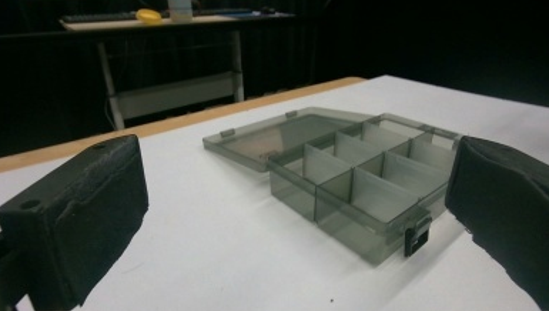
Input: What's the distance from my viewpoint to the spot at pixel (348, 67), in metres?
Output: 1.475 metres.
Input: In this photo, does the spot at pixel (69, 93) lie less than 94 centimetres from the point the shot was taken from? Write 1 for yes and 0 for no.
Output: 0
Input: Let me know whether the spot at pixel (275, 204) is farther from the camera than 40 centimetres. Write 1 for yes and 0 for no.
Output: 0
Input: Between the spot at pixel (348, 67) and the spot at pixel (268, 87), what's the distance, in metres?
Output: About 1.272 metres apart.
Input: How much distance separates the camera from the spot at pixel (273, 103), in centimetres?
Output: Approximately 62.6 centimetres.
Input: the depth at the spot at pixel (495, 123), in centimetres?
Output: I'd estimate 47.5 centimetres.
